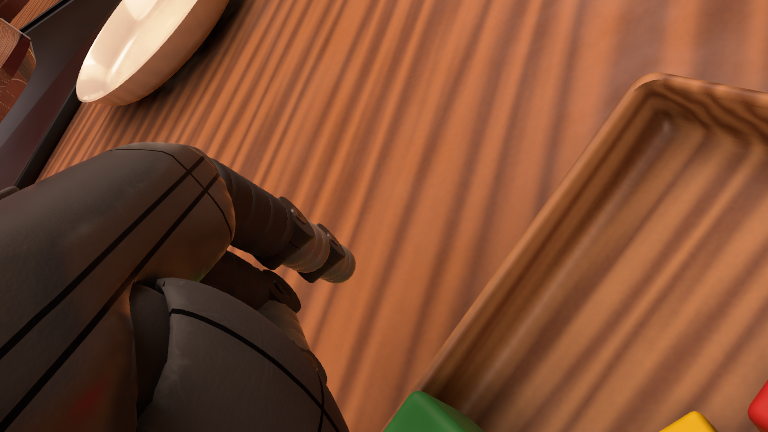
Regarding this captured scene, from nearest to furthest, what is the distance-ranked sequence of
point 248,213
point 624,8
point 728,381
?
point 248,213 < point 728,381 < point 624,8

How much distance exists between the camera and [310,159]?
36.9 cm

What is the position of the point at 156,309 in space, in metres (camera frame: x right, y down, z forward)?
(-0.028, 0.011, 0.076)

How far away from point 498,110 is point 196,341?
0.238 meters

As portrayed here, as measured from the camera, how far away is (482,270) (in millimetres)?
249

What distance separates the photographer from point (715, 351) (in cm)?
17.7

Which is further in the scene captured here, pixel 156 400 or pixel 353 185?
pixel 353 185

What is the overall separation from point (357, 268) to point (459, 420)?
4.62 inches

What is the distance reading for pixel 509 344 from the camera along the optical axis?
0.218 m

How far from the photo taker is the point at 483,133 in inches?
11.36

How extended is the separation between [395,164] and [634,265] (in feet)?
0.467

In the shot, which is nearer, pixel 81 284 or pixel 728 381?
pixel 81 284

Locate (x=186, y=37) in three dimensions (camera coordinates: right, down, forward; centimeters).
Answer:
(-16.7, -15.1, 52.5)

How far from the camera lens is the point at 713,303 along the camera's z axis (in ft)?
0.604

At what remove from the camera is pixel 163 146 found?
108mm

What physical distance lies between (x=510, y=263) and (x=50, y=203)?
0.156 meters

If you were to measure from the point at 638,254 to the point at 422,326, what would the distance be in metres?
0.090

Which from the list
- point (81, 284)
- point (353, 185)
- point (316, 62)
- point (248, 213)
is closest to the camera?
point (81, 284)

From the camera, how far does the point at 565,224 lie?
0.215 meters

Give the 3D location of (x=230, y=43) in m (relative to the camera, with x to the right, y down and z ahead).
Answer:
(-0.134, -0.151, 0.543)

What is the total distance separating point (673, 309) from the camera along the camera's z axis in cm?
19.0

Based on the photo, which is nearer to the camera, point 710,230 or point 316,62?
point 710,230

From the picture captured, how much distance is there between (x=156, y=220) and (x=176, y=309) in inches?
0.68
